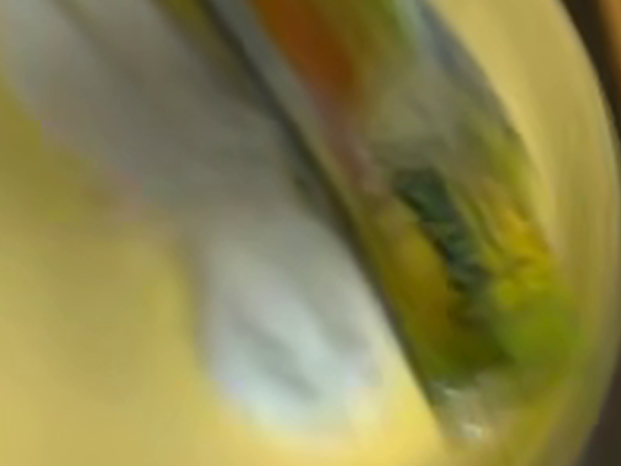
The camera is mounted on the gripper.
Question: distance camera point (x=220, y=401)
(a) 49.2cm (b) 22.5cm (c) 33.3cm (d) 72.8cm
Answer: (b)

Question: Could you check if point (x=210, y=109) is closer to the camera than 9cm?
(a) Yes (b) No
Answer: (b)

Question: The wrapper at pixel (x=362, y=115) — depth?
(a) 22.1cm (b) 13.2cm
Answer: (a)

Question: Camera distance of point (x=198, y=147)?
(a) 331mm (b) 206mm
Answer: (b)

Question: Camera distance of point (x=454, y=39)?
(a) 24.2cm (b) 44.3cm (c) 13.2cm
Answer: (a)

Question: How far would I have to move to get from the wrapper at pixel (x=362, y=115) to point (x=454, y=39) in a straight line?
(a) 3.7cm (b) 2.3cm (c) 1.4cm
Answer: (a)

